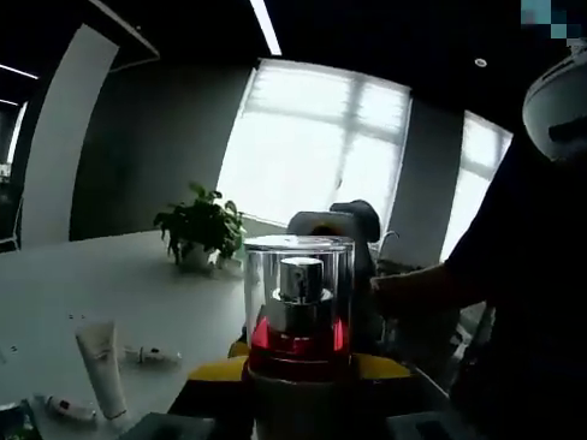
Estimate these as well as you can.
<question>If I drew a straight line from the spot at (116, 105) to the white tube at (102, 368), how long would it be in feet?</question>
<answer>12.6 feet</answer>
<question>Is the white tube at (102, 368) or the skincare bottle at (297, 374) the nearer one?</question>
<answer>The skincare bottle</answer>
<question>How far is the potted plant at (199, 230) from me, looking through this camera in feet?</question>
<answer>3.2 feet</answer>
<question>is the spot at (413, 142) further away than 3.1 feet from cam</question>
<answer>Yes</answer>
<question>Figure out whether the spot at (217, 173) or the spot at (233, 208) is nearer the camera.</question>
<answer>The spot at (233, 208)</answer>
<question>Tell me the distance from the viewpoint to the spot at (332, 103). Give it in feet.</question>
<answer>8.0 feet</answer>
